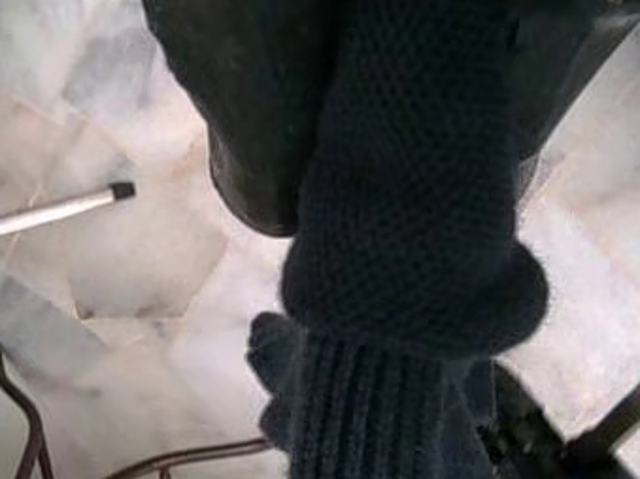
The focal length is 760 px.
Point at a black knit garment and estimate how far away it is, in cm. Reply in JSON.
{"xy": [410, 280], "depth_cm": 6.0}
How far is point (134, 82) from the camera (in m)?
0.982
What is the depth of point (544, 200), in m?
0.850
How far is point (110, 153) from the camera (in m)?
1.035
